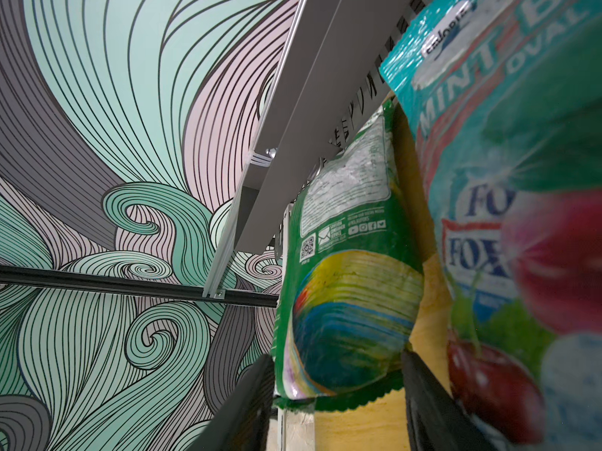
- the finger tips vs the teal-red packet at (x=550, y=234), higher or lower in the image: Lower.
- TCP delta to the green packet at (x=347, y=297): 6 millimetres right, 23 millimetres up, 9 millimetres forward.
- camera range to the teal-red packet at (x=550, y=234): 47 millimetres.
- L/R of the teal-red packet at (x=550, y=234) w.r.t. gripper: Right.
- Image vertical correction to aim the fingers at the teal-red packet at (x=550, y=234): Up.
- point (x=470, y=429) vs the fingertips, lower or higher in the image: Lower.
